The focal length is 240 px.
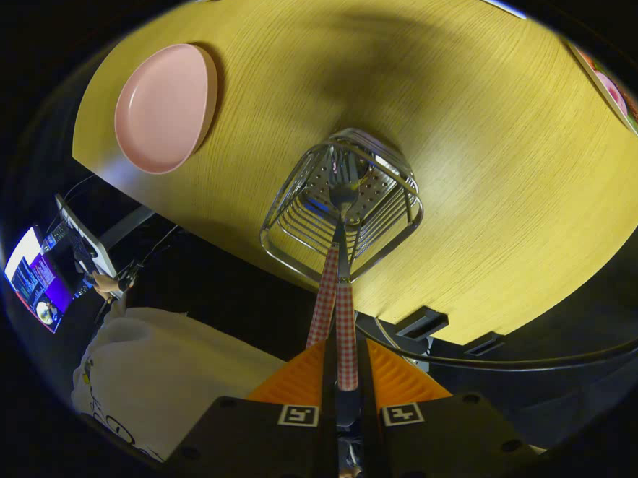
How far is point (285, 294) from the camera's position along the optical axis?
32.8 centimetres

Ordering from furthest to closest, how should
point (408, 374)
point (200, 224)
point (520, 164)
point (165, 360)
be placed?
point (200, 224)
point (165, 360)
point (520, 164)
point (408, 374)

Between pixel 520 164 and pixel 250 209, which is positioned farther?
pixel 250 209

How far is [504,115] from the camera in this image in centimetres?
12.7

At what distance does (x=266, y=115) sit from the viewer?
0.638 ft

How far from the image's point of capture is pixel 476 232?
8.07 inches

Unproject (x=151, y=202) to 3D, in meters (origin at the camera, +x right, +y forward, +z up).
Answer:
(-0.279, 0.315, 0.072)

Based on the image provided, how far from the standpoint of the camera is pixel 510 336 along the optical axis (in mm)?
290

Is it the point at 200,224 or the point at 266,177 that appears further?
the point at 200,224

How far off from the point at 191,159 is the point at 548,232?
427 millimetres

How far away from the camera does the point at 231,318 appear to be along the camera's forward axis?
289mm

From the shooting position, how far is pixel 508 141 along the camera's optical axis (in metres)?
0.140

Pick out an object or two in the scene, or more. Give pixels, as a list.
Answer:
- wire cutlery holder [342, 206]
- lit screen [37, 278]
- pink plate [166, 108]
- patterned dish [623, 101]

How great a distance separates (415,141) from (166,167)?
11.16 inches

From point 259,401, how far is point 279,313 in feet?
0.823

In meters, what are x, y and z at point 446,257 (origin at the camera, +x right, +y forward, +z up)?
(0.140, 0.234, -0.022)

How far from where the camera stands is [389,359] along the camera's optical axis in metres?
0.103

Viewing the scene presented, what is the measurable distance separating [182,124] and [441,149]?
27.5cm
